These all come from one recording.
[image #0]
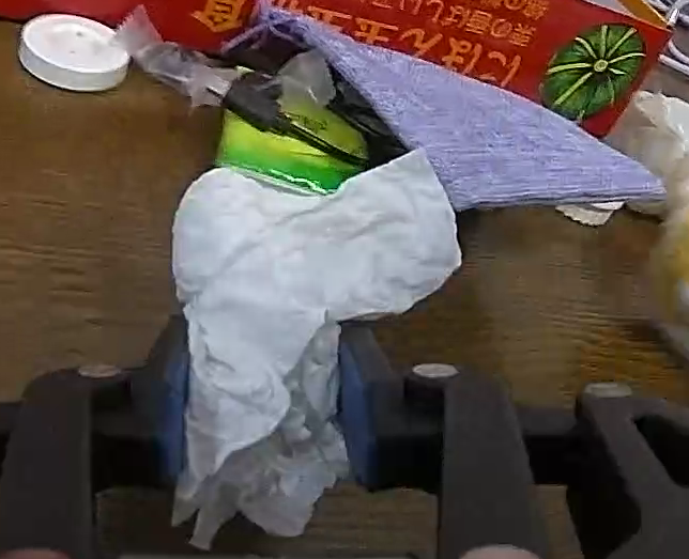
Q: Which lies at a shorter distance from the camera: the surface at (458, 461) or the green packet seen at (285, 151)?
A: surface at (458, 461)
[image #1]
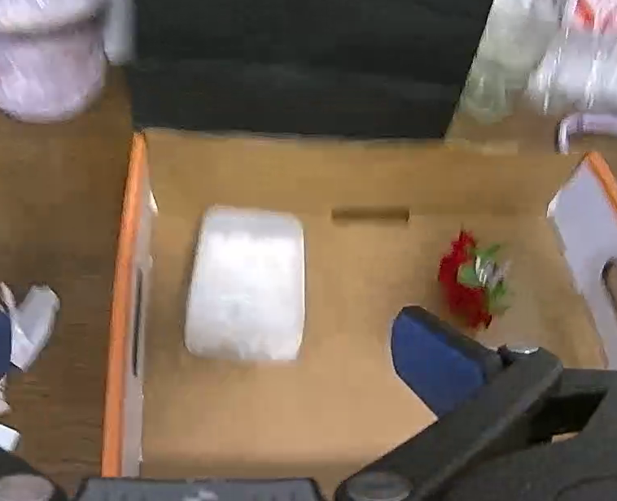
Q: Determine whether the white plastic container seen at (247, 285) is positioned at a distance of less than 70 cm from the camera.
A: yep
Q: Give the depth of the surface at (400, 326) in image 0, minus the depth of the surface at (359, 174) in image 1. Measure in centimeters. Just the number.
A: -16.3
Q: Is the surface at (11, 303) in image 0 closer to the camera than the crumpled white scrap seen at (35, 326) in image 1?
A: yep
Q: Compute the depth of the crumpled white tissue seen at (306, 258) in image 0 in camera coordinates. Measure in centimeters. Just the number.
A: 14.5
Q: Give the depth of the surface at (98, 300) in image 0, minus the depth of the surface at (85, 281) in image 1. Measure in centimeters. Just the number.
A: -16.9
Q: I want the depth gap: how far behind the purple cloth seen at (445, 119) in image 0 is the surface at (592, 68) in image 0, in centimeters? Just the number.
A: 13.0
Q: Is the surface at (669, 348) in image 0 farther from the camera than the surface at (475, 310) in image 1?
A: nope
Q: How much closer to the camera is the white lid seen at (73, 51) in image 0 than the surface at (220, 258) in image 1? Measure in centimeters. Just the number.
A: 8.8
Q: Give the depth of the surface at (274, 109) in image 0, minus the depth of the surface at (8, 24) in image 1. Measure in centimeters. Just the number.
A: -10.8
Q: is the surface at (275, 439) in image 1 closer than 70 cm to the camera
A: yep
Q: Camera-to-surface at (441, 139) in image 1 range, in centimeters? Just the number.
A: 49.3
